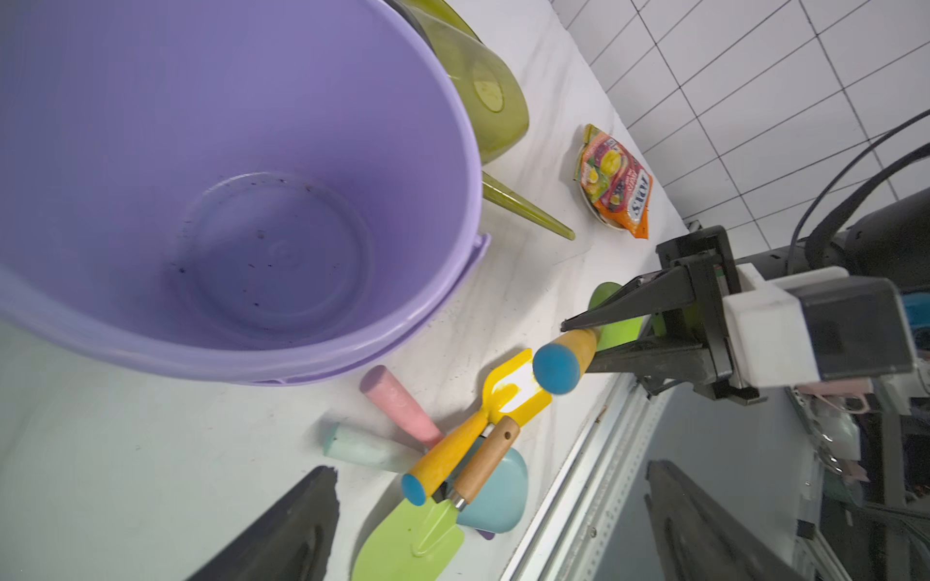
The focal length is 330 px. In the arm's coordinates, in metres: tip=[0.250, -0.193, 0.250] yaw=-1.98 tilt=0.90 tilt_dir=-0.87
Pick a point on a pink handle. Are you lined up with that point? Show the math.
Pink handle: pixel (382, 388)
Spot straight below the gripper: (355, 428)
Error right in the image ≈ 0.011 m
Error up in the image ≈ 0.029 m
Image right, in the arm's axes = (cos(yaw), sin(yaw)) = (cos(-1.98), sin(-1.98)) = (-0.398, -0.917)
Image up, in the arm's axes = (-sin(yaw), cos(yaw)) = (0.917, -0.398)
Move = error right × image right + error up × image up = 0.011 × (-0.398, -0.917) + 0.029 × (0.917, -0.398) = (0.022, -0.022) m
Target = tip + move = (0.250, -0.193) + (0.022, -0.022) = (0.272, -0.215) m
Length of the move = √(0.022² + (-0.022)²) = 0.031 m
Lined up (within 0.02 m)? 0.031 ≥ 0.02, so no
